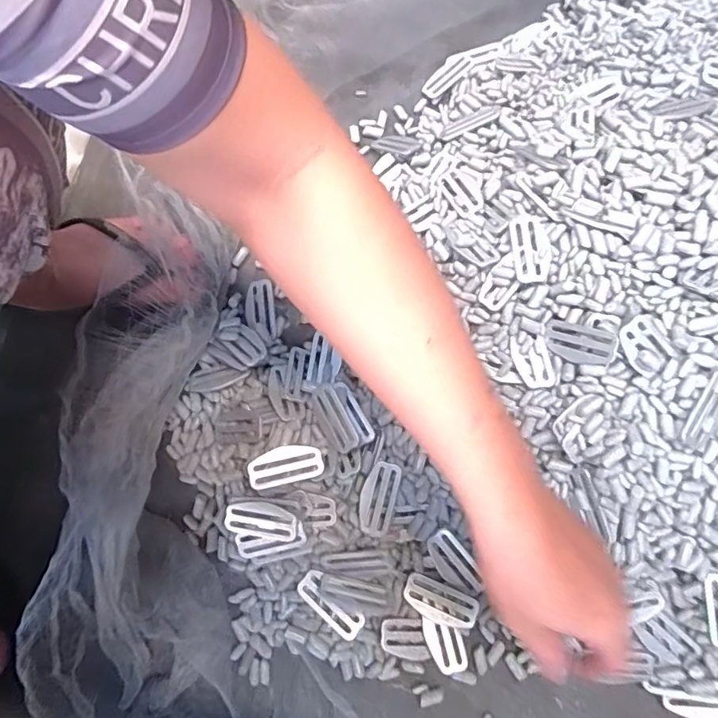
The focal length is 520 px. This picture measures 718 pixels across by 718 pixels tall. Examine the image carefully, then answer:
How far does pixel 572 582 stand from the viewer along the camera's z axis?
266 millimetres

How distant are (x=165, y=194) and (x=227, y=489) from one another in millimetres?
277

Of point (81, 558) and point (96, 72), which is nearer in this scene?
point (96, 72)

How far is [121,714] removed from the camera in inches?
16.43

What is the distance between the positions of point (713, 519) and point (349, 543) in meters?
0.28

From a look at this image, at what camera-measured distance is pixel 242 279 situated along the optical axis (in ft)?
1.67

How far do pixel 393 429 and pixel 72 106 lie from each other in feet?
1.14

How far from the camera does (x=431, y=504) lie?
0.44 metres

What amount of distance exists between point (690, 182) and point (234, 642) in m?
0.52

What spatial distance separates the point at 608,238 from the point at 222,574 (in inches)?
16.58

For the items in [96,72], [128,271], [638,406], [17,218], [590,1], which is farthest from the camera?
[590,1]

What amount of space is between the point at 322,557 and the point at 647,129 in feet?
1.47

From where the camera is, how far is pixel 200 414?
1.562 ft

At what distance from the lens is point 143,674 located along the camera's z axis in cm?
41.4

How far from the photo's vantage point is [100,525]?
1.311ft

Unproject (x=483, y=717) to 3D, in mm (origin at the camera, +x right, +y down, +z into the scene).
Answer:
(99, 286, 428)

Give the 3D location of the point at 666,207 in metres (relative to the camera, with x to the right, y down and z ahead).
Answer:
(0.235, -0.116, 0.400)

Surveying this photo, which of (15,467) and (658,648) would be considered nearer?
(658,648)

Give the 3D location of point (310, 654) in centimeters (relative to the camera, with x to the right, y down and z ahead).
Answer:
(-4.0, 24.1, 43.2)

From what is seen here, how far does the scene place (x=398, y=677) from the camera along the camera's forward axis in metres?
0.43

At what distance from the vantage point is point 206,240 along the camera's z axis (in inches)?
18.51

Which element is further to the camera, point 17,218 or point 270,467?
point 270,467

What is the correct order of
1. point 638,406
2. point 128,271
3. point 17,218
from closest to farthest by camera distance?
1. point 17,218
2. point 638,406
3. point 128,271
